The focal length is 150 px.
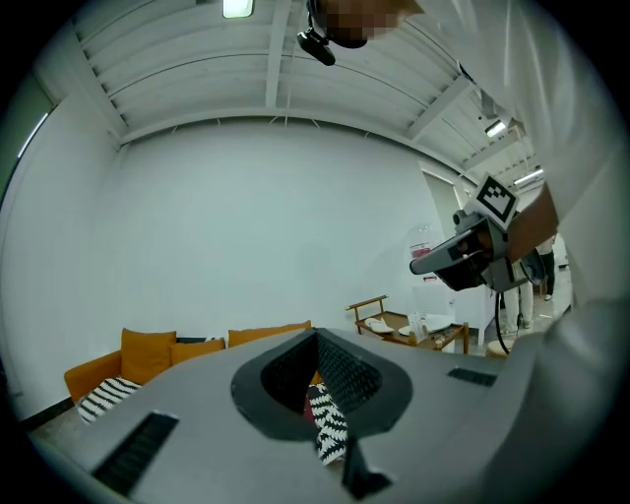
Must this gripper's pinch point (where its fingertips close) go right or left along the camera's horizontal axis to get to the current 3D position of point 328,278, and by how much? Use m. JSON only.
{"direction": "right", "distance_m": 0.102}

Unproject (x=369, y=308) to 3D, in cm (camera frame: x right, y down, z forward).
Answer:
(48.4, 49.9, 122.1)

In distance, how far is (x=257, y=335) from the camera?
0.810 metres

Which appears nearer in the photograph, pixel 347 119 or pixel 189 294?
pixel 189 294

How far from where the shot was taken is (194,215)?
1.019 meters

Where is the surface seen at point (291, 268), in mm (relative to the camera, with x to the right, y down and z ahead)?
(-181, 125, 1148)

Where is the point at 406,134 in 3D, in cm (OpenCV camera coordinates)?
(138.5, -179.9, 168.4)

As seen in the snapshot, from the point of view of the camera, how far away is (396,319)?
906 millimetres

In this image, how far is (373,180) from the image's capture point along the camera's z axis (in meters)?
1.590

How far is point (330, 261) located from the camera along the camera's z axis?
1.244 meters

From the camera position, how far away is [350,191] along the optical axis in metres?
1.458

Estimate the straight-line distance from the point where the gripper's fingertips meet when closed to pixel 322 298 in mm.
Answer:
1101

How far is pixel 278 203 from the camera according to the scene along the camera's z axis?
1226 mm

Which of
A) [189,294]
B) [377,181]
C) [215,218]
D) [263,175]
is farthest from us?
[377,181]

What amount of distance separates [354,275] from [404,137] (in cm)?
214.6

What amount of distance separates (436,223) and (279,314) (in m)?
2.355

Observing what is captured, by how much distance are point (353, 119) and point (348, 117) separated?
6.7 centimetres

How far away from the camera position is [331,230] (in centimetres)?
130.4

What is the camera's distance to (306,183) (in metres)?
1.341

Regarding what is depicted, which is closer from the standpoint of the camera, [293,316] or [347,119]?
[293,316]

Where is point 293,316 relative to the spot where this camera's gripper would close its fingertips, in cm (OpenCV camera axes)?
(-16.9, 43.8, 96.3)

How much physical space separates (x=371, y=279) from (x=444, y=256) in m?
1.228

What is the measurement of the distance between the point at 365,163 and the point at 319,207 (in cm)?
94.7

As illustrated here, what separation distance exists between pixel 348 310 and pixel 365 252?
55.4 cm

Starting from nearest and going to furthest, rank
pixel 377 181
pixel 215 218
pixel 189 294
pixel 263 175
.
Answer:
pixel 189 294
pixel 215 218
pixel 263 175
pixel 377 181

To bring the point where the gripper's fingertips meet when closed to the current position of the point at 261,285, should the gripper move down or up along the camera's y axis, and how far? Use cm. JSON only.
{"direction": "down", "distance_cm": 19.9}

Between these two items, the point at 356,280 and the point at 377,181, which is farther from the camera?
the point at 377,181
